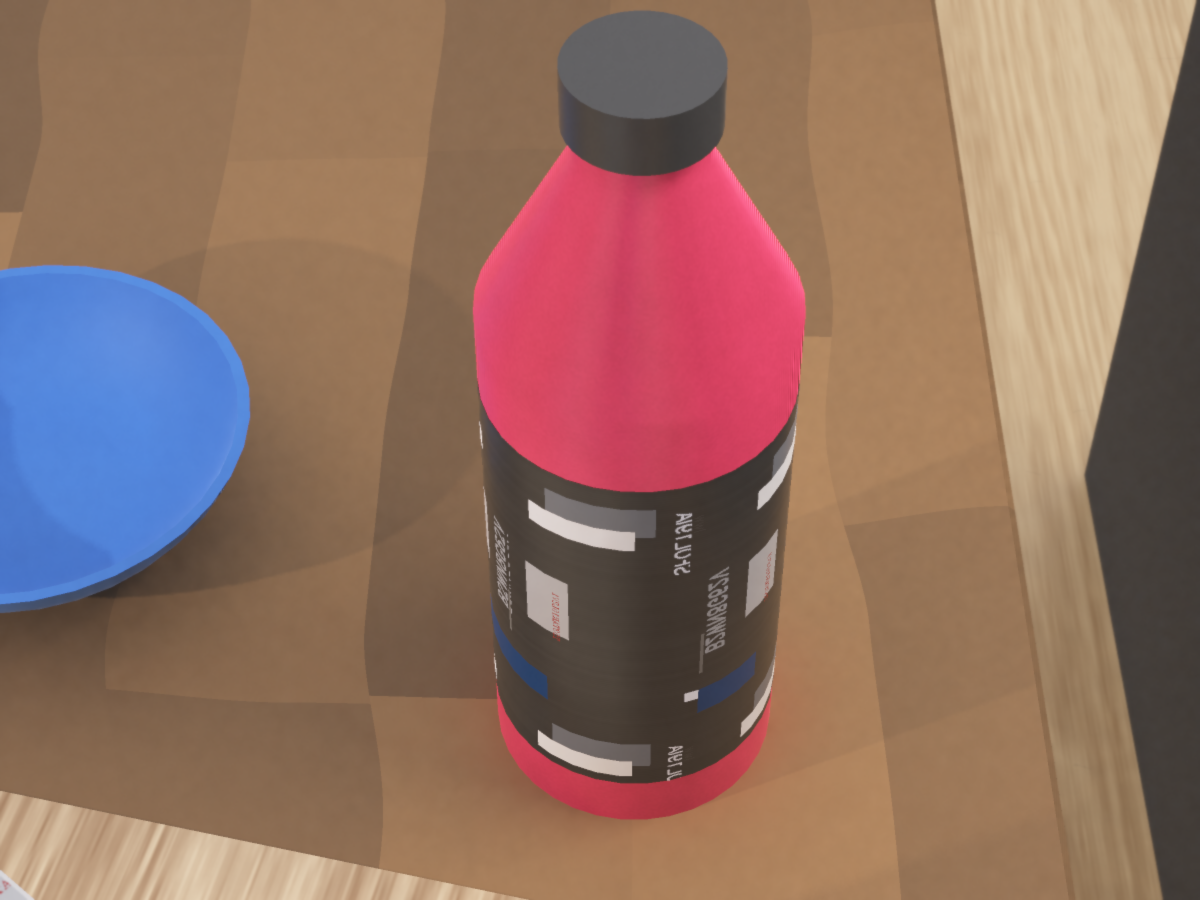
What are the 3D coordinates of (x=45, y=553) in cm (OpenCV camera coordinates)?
(-13.9, 2.6, 57.3)

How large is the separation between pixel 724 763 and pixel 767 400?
117mm

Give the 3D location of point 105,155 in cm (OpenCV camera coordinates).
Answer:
(-14.7, -8.7, 67.9)

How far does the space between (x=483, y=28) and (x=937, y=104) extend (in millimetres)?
144

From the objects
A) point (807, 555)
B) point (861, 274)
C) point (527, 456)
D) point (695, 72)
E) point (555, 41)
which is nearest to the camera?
point (695, 72)

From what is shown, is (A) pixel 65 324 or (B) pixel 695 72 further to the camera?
(A) pixel 65 324

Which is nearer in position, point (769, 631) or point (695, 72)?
point (695, 72)

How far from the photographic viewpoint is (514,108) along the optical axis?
0.69 m

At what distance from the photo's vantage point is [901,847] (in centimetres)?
52.1

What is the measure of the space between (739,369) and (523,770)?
14.6 cm

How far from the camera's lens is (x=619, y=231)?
412 millimetres

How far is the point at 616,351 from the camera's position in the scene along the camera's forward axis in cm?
42.0

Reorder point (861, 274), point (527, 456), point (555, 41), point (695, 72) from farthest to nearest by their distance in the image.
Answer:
point (555, 41) → point (861, 274) → point (527, 456) → point (695, 72)

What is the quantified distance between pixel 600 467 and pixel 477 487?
16.0 cm

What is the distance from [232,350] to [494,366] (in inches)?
6.59

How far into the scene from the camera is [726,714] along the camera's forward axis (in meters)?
0.51

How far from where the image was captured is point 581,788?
52.0 centimetres

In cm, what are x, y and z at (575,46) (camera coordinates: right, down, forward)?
(-0.4, -7.1, 40.6)

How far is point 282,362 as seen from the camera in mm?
623

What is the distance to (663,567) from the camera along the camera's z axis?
18.00 inches

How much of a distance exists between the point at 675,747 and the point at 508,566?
0.06 meters

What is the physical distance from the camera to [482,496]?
0.59 meters

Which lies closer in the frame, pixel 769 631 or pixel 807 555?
pixel 769 631
